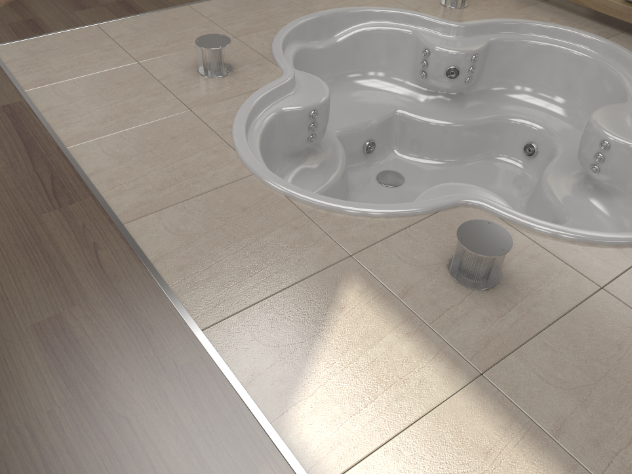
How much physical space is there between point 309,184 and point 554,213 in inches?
42.9

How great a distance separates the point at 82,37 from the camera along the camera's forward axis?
275 centimetres

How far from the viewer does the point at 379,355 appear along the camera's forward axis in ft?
4.71

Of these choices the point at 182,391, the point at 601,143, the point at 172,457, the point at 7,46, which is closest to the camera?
the point at 172,457

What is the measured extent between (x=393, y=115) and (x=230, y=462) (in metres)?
2.30

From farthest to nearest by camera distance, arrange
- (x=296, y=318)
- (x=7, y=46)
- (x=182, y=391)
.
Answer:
(x=7, y=46), (x=296, y=318), (x=182, y=391)

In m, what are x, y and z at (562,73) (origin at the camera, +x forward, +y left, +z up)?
(3.05, -1.28, 0.85)

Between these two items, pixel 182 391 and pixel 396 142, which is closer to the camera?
pixel 182 391

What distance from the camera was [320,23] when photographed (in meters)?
3.03

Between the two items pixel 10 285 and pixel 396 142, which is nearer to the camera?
pixel 10 285

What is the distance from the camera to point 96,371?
53.9 inches

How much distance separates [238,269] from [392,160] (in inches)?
69.5

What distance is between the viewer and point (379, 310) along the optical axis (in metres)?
1.54

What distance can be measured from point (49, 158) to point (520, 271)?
1.59 meters

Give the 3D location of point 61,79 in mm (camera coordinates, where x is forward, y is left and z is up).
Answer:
(2430, 1066, 660)

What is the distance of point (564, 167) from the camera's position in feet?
9.10

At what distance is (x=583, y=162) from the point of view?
2.52m

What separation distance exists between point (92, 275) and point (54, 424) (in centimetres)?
46

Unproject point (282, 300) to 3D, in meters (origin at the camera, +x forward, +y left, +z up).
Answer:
(1.56, 0.09, -0.17)

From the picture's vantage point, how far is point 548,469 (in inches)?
48.5

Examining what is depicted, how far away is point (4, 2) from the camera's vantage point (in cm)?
303

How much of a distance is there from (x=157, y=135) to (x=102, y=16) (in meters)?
1.21

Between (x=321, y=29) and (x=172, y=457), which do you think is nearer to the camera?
(x=172, y=457)
